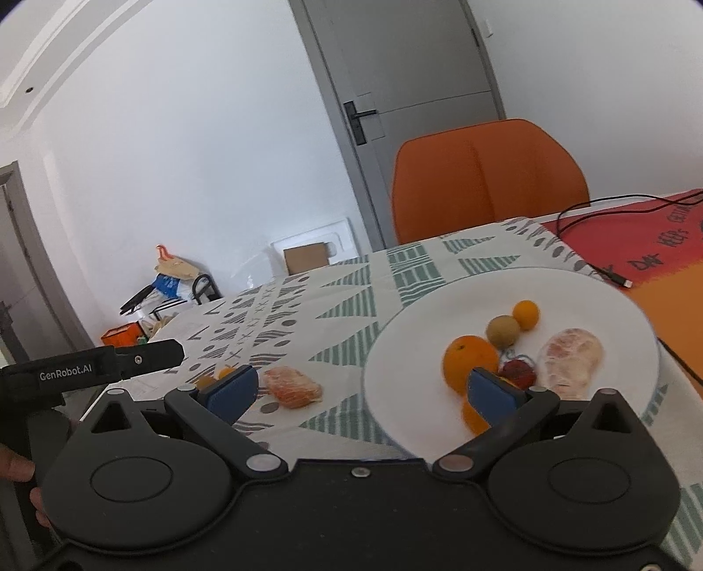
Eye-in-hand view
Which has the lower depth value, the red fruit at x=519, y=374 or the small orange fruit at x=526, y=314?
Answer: the red fruit
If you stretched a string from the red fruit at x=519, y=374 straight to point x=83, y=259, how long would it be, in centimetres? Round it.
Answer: 285 centimetres
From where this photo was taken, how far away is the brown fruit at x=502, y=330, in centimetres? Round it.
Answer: 23 centimetres
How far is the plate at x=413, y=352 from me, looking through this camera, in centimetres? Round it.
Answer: 25 centimetres
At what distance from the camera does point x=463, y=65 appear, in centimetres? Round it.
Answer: 132 centimetres
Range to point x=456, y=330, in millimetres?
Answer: 266 millimetres
